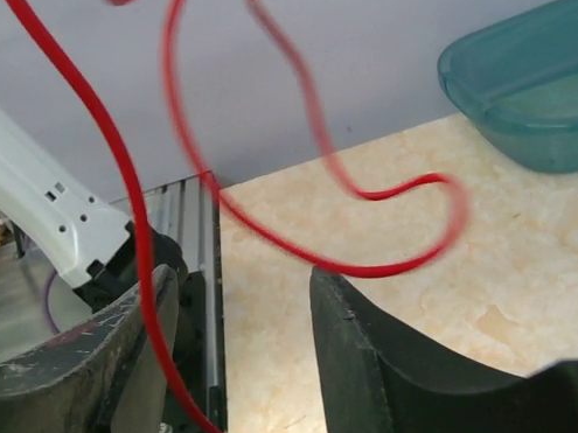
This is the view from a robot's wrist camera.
> Estimate the camera's range to the surface at x=294, y=253.
A) 6.1 centimetres B) 57.2 centimetres C) 12.8 centimetres D) 27.1 centimetres
B
> Which is closer to the camera if you compare the surface at x=217, y=234 and the surface at x=496, y=216?
A) the surface at x=217, y=234 B) the surface at x=496, y=216
B
> Please verify whether the lens is less than 100 centimetres from the surface at x=501, y=79.
A) No B) Yes
B
> How far from the camera would you say the surface at x=90, y=162 is?
A) 47.2 centimetres B) 31.1 centimetres C) 71.6 centimetres
C
